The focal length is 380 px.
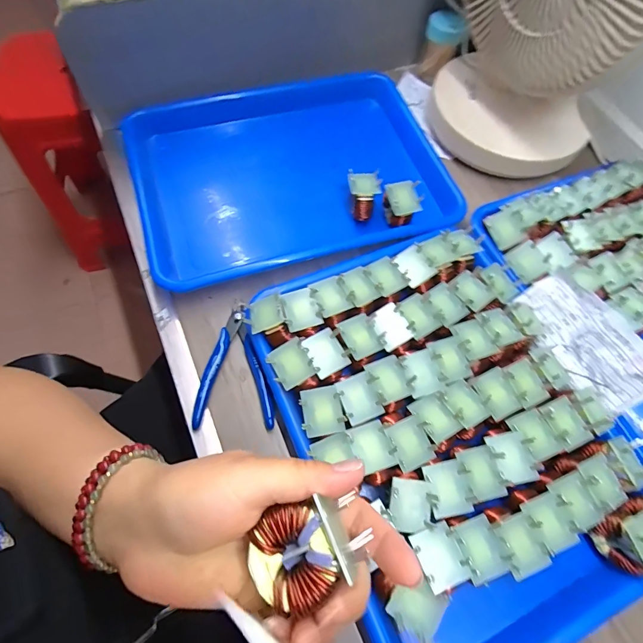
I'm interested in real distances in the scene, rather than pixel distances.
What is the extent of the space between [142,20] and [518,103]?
43.4cm

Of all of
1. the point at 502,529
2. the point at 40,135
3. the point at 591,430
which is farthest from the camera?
the point at 40,135

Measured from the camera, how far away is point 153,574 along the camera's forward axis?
166 mm

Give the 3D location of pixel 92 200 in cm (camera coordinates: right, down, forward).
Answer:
(-71.8, -37.9, 118.3)

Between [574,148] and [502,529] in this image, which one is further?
[574,148]

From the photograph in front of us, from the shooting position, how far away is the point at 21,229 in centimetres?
138.5

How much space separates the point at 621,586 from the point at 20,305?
1.929 meters

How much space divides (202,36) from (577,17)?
39.8 centimetres

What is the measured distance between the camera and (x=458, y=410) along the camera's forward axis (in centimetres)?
29.5

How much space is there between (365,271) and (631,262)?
0.260 metres

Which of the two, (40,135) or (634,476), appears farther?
(40,135)

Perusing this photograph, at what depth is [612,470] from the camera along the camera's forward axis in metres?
0.288

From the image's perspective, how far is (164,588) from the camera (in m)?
0.168

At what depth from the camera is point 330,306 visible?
0.327 metres

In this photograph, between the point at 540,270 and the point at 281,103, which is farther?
the point at 281,103

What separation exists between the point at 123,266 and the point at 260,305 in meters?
1.002

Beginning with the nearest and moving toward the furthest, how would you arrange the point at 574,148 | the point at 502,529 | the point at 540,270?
the point at 502,529 < the point at 540,270 < the point at 574,148

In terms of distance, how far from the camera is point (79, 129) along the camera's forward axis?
2.491 ft

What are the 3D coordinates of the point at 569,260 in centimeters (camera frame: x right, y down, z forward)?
(24.3, -5.9, 36.9)

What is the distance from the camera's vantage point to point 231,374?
13.64 inches

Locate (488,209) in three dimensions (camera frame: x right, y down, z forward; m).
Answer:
(0.179, -0.120, 0.403)

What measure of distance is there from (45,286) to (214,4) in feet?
4.884

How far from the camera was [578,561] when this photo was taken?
294 mm
